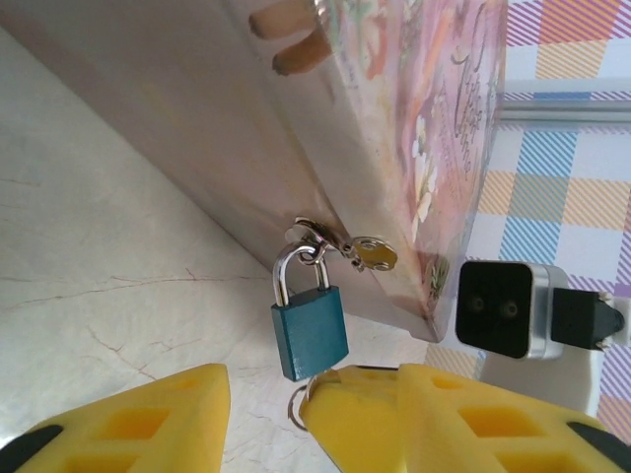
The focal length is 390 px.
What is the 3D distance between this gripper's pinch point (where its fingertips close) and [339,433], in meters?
0.04

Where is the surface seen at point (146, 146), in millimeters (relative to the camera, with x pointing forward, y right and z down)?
(122, -52, -29)

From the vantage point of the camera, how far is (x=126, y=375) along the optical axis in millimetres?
140

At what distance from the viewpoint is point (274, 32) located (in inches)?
2.43

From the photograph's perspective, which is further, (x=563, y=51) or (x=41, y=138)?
(x=563, y=51)

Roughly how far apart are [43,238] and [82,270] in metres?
0.02

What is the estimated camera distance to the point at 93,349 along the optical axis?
0.417 ft

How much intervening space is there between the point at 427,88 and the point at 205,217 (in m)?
0.10

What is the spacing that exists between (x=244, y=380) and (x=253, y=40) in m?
0.18

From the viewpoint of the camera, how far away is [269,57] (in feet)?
0.22

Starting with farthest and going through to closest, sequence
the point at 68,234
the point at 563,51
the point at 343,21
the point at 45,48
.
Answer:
1. the point at 563,51
2. the point at 68,234
3. the point at 45,48
4. the point at 343,21

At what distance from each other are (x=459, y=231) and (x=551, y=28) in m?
0.54

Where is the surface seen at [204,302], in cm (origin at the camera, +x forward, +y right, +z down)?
(16.9, -4.6, 2.8)

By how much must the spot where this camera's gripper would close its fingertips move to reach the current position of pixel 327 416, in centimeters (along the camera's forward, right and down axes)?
(3.2, 0.5, 2.3)

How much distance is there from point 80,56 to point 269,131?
0.05 m

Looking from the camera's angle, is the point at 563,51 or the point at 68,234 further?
the point at 563,51

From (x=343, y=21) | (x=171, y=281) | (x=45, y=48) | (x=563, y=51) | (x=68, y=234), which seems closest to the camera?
(x=343, y=21)

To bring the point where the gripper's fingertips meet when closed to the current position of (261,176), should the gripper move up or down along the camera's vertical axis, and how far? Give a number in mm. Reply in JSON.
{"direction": "up", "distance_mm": 52}

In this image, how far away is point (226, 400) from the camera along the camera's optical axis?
0.09 meters

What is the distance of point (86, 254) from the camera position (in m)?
0.12

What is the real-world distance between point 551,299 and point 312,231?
111mm

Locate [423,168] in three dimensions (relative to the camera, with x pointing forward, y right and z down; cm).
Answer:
(11.6, 3.4, -2.1)

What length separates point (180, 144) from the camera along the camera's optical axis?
110 millimetres

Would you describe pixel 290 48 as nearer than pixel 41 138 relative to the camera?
Yes

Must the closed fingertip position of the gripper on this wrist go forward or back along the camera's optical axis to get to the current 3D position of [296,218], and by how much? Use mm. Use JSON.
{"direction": "forward", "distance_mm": 31}

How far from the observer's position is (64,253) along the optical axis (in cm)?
11.4

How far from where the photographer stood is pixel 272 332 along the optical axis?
22.0 cm
